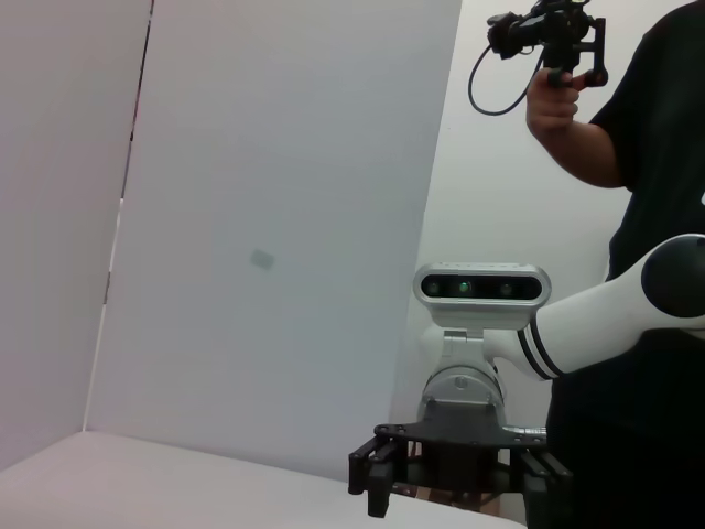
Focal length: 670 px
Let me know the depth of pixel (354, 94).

Roughly 89.8 cm.

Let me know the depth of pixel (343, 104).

Roughly 90.1 cm.

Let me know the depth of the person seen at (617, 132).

Roughly 91.1 cm.

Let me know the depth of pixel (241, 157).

Roughly 92.0 cm.

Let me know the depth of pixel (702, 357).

Roughly 78.2 cm.

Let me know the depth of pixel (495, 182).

Roughly 156.4 cm.

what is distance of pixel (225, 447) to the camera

Approximately 93.5 cm.

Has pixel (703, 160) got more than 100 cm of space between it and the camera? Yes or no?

no

